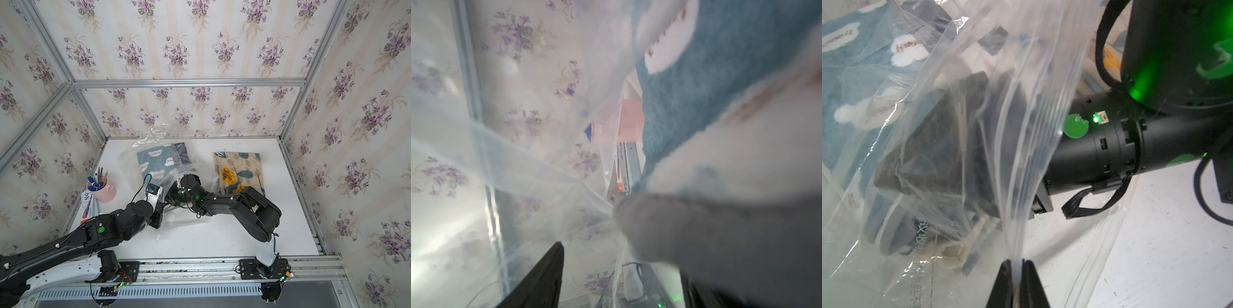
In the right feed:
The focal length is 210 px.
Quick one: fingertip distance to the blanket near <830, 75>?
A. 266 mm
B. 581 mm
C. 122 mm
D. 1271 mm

A

